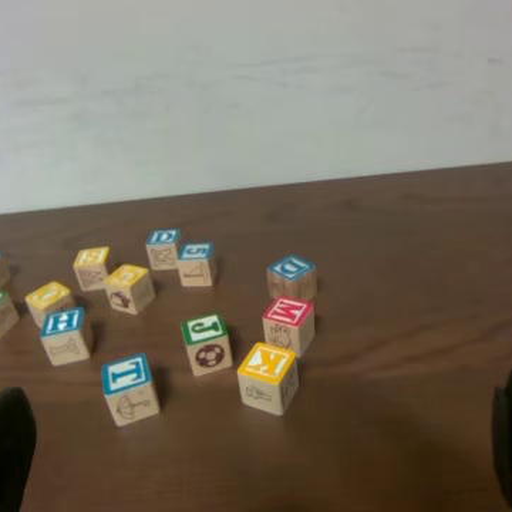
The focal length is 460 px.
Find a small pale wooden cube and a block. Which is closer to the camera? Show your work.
Small pale wooden cube: at (128, 283), depth ≈ 39.6 cm
Block: at (268, 370), depth ≈ 29.3 cm
Compare the depths: 29.3 < 39.6
Answer: block
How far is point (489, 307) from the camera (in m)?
0.366
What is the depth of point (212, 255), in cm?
43.1
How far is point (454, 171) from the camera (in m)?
0.600
